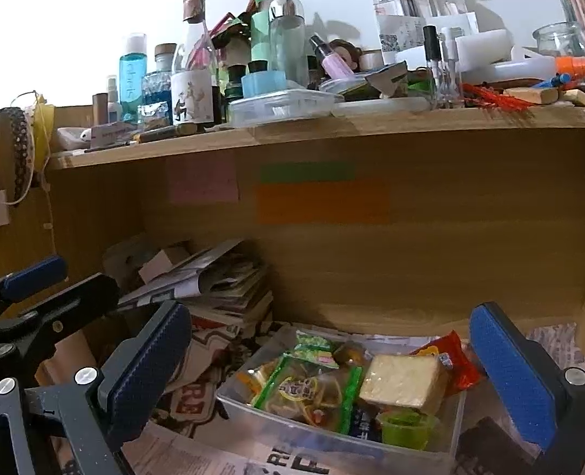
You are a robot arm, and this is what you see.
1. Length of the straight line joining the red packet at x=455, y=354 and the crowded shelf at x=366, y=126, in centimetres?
~26.4 centimetres
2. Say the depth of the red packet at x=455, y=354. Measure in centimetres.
~31.9 centimetres
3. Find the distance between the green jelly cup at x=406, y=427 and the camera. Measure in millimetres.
~252 millimetres
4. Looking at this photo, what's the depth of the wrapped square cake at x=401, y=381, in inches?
~11.3 inches
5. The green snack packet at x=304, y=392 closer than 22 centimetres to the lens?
nope
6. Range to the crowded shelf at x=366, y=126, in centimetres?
~21.7 centimetres
